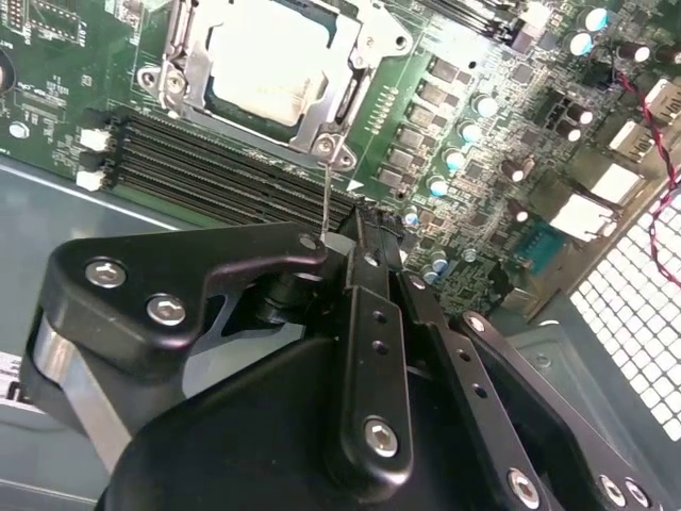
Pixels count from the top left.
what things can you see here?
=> i can see a black robotic hand, a green motherboard, a processor in its socket, memory slots, small capacitors, a red and black wire and a metal grille.
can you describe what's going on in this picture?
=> a black robotic hand with visible screws is reaching over a green circuit board inside a metal computer case. its fingertips are close to a thin metal rod beside the processor socket. there are dark memory slots next to the socket and a twisted red and black wire off to the right.
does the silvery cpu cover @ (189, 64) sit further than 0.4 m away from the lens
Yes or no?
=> no
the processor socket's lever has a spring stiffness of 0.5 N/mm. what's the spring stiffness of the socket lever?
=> 0.5 N/mm
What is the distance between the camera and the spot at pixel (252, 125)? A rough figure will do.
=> 0.19 m
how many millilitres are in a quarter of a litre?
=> 250 millilitres
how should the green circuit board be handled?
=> keep the power off, avoid static, and don't press or scrape the small parts on it.
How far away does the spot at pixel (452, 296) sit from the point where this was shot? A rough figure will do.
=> 0.24 m
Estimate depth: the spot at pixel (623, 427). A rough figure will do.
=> 0.15 m
